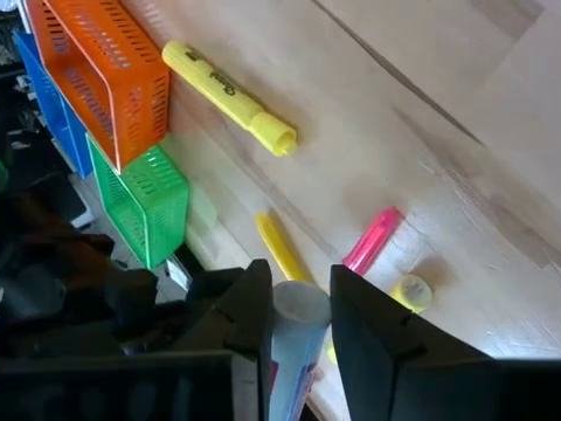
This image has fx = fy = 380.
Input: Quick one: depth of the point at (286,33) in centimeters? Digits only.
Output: 18.9
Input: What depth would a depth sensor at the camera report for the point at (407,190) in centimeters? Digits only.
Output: 17.8
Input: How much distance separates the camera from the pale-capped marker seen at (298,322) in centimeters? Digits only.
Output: 9.2
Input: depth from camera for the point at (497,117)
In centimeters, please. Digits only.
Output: 13.4
